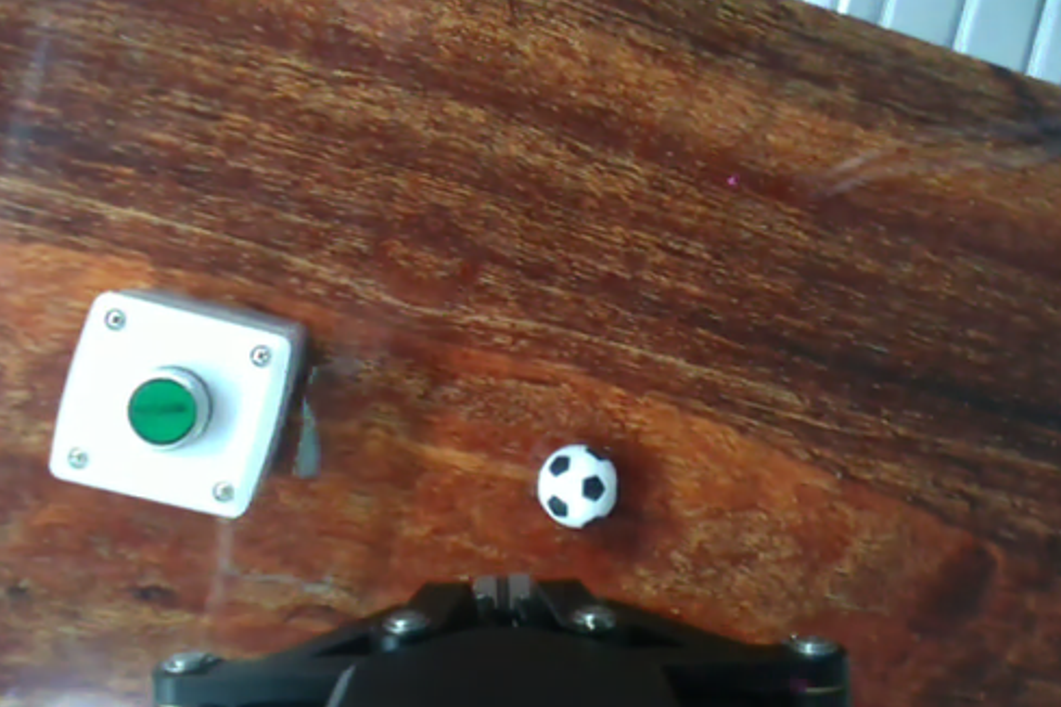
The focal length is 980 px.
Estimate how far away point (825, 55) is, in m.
0.451
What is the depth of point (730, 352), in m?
0.453
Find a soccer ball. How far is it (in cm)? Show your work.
Location: (578, 484)
Endpoints: (541, 502), (613, 467)
Apparent size = √((613 − 541)² + (502 − 467)²) = 80 px
Physical size ≈ 3.4 cm
Depth = focal length × physical size ÷ apparent size = 980 × 3.4 ÷ 80 = 41.6 cm
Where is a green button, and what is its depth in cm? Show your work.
Location: (161, 408)
Endpoints: (139, 387), (188, 436)
Apparent size = √((188 − 139)² + (436 − 387)²) = 69 px
Physical size ≈ 2.4 cm
Depth = focal length × physical size ÷ apparent size = 980 × 2.4 ÷ 69 = 34.1 cm
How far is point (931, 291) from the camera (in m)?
0.462
